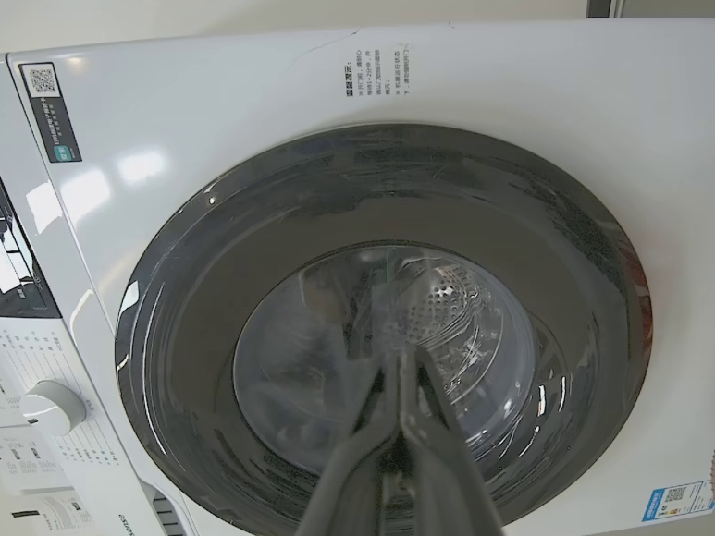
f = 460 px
(1) Depth reading at point (464, 82), in m? Leave out the unit.
Solution: 0.31
(2) Give the depth of point (479, 210) relative to the camera. Answer in m. Leave out the unit.
Solution: 0.31
(3) Would you say point (464, 347) or point (436, 71) is farther from the camera?
Solution: point (464, 347)
(4) Compute the depth of point (655, 270) in camera coordinates. Answer in m. Leave out the unit.
Solution: 0.38
(5) what depth is point (181, 173) at
Answer in m. Leave out the unit.
Solution: 0.35
(6) What is the depth value of point (98, 207), in m? Leave out the unit.
Solution: 0.37
